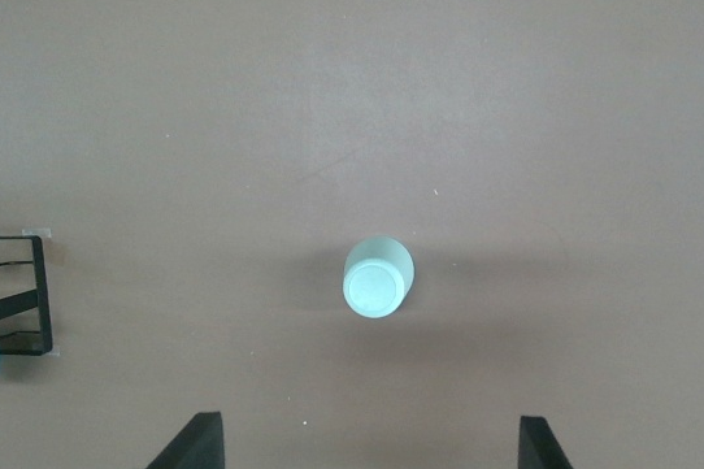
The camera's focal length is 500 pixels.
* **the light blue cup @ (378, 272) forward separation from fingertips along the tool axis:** 0.29m
